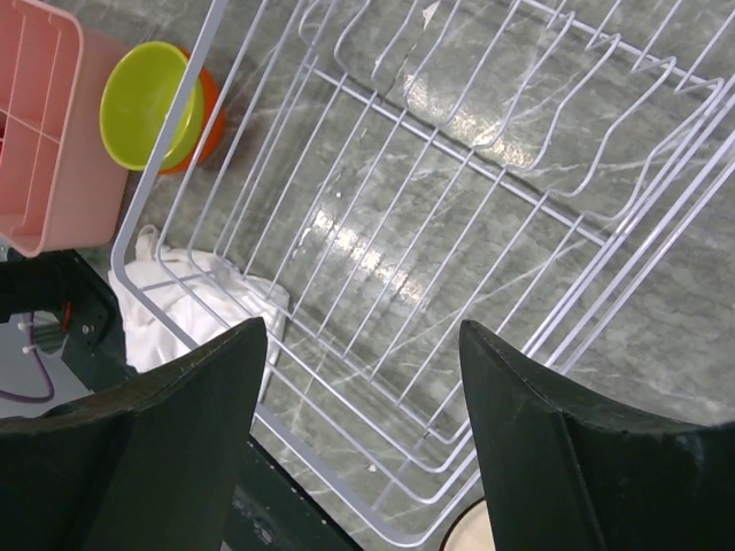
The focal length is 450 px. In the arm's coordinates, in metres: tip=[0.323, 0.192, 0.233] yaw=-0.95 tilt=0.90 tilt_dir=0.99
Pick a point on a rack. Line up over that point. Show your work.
Rack: at (407, 215)
Where the gripper would land: (489, 282)
Offset right in the picture ≈ -0.068 m
Offset up in the picture ≈ 0.053 m
Picture right, in the arm's axes = (cos(yaw), sin(yaw)) = (cos(-0.95), sin(-0.95)) = (0.582, -0.813)
Picture up, in the arm's axes = (-sin(yaw), cos(yaw)) = (0.813, 0.582)
Move = offset right × picture right + offset up × picture up = -0.068 × (0.582, -0.813) + 0.053 × (0.813, 0.582) = (0.004, 0.086) m
New position = tip + move = (0.323, 0.192) + (0.004, 0.086) = (0.327, 0.278) m
Length of the move = √(0.004² + 0.086²) = 0.086 m
Lined up to begin with (within 0.02 m)? 0.086 ≥ 0.02, so no
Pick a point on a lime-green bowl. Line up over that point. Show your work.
Lime-green bowl: at (141, 86)
Where the gripper would land: (489, 282)
Offset right in the picture ≈ -0.310 m
Offset up in the picture ≈ 0.175 m
Picture right, in the arm's axes = (cos(yaw), sin(yaw)) = (cos(-0.95), sin(-0.95)) = (0.582, -0.813)
Picture up, in the arm's axes = (-sin(yaw), cos(yaw)) = (0.813, 0.582)
Move = offset right × picture right + offset up × picture up = -0.310 × (0.582, -0.813) + 0.175 × (0.813, 0.582) = (-0.038, 0.354) m
New position = tip + move = (0.323, 0.192) + (-0.038, 0.354) = (0.285, 0.546) m
Length of the move = √((-0.038)² + 0.354²) = 0.356 m
Lined up to begin with (within 0.02 m)? 0.356 ≥ 0.02, so no
